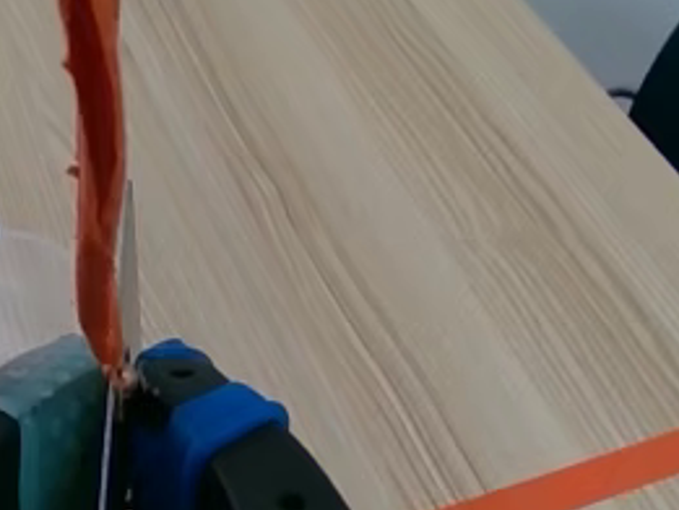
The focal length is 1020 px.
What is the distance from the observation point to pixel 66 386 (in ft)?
0.348

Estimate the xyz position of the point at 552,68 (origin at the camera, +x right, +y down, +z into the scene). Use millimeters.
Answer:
(127, -111, 650)

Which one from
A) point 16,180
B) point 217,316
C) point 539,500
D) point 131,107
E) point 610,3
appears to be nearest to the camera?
point 539,500

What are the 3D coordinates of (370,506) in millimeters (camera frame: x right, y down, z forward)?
(13, 108, 434)

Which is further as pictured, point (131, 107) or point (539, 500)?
point (131, 107)

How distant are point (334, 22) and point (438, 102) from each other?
0.306 ft

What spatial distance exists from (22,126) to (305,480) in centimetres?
51.3

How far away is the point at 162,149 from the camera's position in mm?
567

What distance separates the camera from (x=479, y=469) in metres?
0.453

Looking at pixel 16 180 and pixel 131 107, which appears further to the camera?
pixel 131 107

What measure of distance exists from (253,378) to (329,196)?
0.127 m

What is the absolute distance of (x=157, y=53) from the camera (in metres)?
0.621

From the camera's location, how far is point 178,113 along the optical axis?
1.926ft

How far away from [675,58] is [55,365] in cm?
67.4

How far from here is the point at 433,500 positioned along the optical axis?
43.9 cm

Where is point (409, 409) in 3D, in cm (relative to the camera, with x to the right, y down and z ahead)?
(3.1, 7.1, 47.0)

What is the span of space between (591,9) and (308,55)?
1.908 feet

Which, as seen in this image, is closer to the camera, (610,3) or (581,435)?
(581,435)

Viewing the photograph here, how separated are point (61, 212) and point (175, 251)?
66 millimetres

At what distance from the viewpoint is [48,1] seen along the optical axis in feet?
2.112

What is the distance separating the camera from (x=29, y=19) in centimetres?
63.0

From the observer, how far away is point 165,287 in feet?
1.644

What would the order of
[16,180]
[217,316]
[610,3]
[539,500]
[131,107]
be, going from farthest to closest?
[610,3]
[131,107]
[16,180]
[217,316]
[539,500]
